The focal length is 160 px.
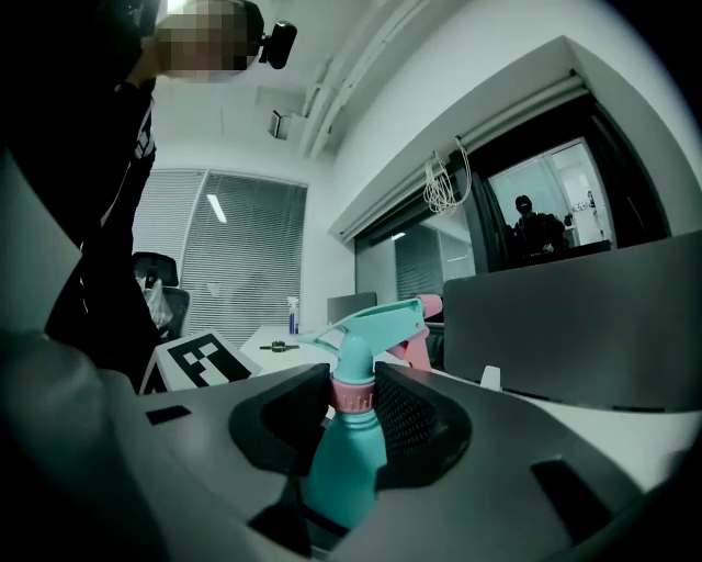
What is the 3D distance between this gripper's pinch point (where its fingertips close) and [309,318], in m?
1.658

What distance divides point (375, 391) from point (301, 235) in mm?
1818

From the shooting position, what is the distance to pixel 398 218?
1.430 m

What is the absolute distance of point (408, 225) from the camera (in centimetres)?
138.9

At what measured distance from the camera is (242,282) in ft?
4.703

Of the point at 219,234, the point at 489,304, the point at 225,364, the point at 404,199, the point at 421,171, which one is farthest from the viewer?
the point at 219,234

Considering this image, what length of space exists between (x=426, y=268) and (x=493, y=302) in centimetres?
98.8

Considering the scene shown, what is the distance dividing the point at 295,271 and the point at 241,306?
63.7 cm

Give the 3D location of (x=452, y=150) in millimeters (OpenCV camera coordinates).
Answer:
(553, -724, 689)

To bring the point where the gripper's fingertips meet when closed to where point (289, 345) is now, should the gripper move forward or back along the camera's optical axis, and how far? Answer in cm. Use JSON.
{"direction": "forward", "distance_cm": 62.9}

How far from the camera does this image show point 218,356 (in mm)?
107

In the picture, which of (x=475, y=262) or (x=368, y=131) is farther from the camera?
(x=368, y=131)

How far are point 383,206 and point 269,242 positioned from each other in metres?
1.162

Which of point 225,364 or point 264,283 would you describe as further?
point 264,283

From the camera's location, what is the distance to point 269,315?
4.988 feet

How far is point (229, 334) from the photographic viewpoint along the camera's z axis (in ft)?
4.395

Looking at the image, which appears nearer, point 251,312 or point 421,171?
point 421,171

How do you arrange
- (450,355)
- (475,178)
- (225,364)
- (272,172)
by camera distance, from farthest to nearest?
(272,172), (475,178), (450,355), (225,364)

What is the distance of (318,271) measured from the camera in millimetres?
1757

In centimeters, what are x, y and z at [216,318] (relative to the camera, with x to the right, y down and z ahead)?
(-128.6, 35.0, 129.7)

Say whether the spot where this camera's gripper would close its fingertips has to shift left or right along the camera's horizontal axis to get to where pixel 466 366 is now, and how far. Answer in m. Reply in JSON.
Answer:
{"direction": "right", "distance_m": 0.276}

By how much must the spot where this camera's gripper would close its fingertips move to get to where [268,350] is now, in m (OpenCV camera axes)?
(-0.360, 0.247, 0.543)

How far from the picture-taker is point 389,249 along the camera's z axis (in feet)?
5.263

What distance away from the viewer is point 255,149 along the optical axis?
1.516 m

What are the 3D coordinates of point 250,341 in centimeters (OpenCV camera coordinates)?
(-53.6, 31.6, 76.7)

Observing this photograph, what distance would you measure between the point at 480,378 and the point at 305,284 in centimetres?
161.2

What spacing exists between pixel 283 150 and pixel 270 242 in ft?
4.068
